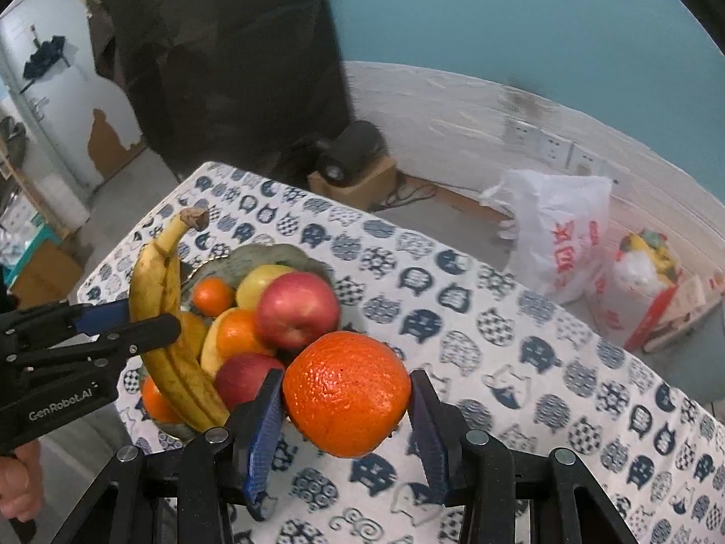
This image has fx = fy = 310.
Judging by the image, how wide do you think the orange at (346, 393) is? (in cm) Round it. ~4 centimeters.
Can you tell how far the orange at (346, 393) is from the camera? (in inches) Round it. ~4 inches.
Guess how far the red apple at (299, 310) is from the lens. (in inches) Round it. ~10 inches.
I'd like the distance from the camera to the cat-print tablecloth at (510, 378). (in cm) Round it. ~25 centimeters.
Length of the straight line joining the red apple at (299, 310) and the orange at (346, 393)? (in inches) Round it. ~6 inches.
